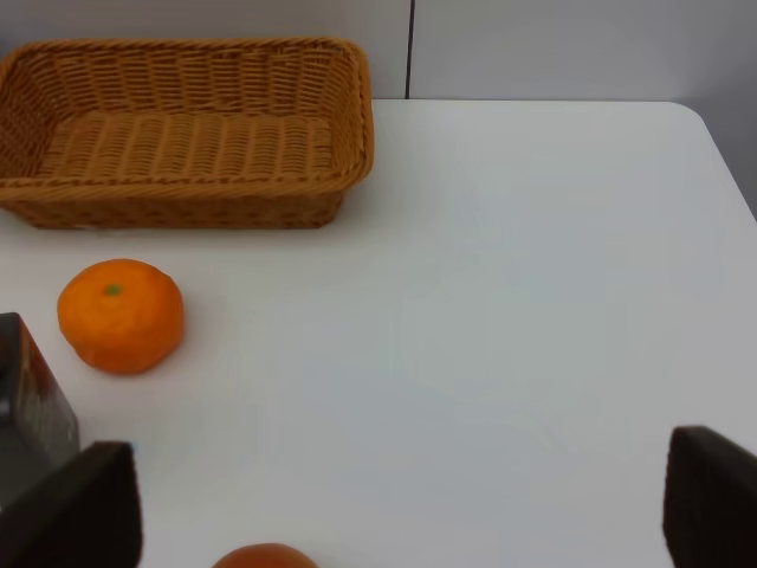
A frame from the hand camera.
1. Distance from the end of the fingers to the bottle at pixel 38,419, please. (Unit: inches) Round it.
It's 12 inches.
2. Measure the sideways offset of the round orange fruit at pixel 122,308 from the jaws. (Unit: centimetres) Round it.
16 centimetres left.
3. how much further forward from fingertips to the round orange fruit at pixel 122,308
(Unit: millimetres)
About 293 millimetres along the axis.
